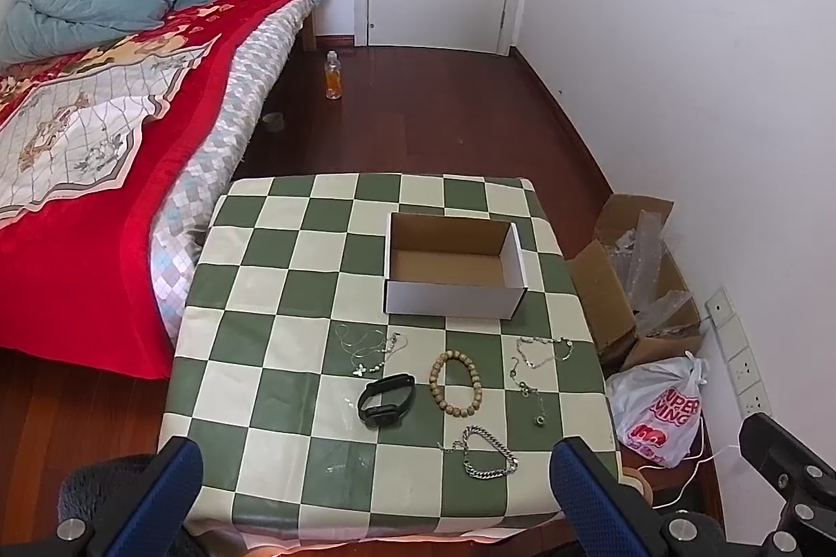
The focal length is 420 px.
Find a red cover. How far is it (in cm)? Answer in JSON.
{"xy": [50, 285], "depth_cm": 60.2}
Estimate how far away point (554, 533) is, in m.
0.789
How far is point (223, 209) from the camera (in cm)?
68.3
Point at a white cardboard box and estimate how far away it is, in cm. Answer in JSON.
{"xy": [448, 267], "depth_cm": 61.4}
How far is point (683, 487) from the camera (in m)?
0.792
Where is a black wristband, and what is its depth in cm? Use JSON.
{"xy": [379, 416], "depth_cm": 46.8}
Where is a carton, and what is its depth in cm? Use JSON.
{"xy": [610, 316], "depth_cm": 92.8}
